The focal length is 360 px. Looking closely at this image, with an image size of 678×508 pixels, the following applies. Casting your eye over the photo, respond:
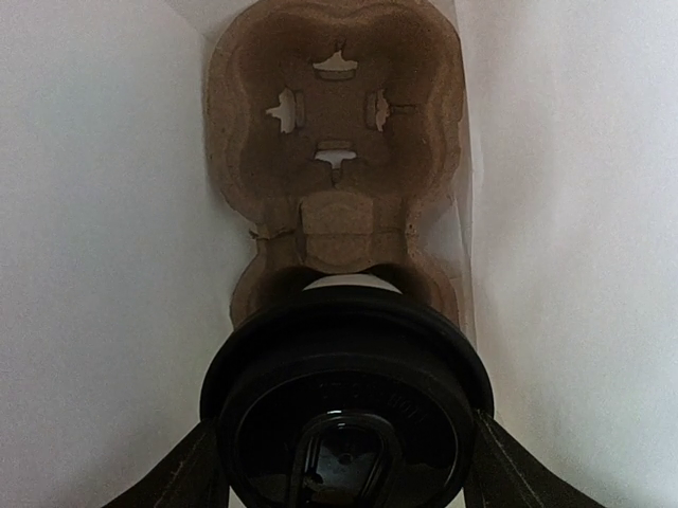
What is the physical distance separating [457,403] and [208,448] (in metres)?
0.062

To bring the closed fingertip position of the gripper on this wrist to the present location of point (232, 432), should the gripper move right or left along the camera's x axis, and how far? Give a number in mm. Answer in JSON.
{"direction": "left", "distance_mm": 27}

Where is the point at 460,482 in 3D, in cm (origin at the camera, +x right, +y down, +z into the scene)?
(3.2, 6.1, 7.8)

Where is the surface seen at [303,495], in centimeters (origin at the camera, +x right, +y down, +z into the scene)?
(-1.0, 6.4, 8.0)

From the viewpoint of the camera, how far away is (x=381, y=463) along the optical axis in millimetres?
77

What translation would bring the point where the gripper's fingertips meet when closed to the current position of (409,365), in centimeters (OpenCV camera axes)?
(1.3, -2.9, -2.3)

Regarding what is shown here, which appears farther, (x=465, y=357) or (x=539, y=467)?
(x=465, y=357)

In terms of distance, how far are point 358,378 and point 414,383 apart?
0.039ft

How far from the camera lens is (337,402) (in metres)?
0.073

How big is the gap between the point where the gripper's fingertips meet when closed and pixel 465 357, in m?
0.041

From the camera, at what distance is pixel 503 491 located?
66mm

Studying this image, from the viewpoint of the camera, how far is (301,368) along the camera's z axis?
70mm

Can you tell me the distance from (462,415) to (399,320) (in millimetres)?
27

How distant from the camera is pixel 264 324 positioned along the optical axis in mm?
82

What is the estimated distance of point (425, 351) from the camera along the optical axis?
0.079 metres

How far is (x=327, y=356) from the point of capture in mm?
70

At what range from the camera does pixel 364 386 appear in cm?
7.1

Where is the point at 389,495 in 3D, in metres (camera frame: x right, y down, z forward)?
(0.013, 0.065, 0.080)

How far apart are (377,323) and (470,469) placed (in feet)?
0.175

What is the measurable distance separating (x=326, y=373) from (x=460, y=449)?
40mm

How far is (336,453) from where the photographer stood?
0.249 ft

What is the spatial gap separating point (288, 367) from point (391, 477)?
0.041 metres
